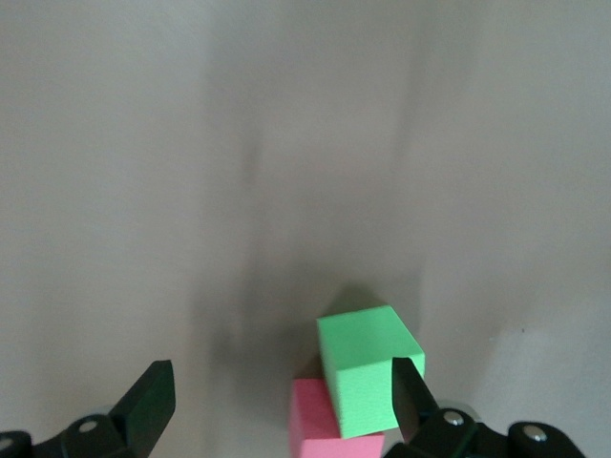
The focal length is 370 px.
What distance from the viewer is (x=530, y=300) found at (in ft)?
1.035

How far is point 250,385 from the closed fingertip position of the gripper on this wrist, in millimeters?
149

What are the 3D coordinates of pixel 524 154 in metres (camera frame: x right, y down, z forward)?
(0.159, -0.056, 0.268)

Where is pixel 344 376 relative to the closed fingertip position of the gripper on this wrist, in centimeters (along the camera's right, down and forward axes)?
(3.4, 3.2, 6.9)

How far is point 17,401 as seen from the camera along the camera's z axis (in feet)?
0.869

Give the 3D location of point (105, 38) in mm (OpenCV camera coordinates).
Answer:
(-112, -107, 203)

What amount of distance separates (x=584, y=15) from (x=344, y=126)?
17.5 cm

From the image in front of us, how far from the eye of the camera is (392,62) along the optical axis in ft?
0.761

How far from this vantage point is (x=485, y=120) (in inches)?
10.06

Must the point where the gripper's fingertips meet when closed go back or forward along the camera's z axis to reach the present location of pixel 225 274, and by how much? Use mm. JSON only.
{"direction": "forward", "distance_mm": 97}

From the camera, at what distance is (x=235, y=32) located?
8.36 inches

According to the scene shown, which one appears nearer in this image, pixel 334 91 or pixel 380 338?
pixel 334 91

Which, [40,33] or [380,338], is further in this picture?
[380,338]

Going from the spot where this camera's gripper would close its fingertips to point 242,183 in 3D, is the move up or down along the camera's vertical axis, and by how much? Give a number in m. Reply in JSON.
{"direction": "up", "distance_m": 0.090}

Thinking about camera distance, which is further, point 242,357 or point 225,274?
point 242,357

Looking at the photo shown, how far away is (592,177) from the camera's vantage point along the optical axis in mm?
284

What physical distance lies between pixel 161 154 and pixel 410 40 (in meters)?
0.170

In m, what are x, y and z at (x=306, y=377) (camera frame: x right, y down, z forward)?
(-0.001, 0.120, 0.300)

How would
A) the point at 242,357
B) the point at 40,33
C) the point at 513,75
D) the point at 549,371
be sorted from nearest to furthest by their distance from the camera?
the point at 40,33, the point at 513,75, the point at 242,357, the point at 549,371

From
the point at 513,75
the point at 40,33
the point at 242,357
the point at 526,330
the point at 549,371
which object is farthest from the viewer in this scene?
the point at 549,371

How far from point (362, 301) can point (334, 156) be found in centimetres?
11.5

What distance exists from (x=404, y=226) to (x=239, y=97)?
145mm

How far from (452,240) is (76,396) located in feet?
0.999

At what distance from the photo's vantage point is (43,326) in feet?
0.817

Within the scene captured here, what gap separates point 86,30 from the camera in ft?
0.657

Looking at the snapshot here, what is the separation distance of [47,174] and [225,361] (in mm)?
175

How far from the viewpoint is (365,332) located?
0.264 meters
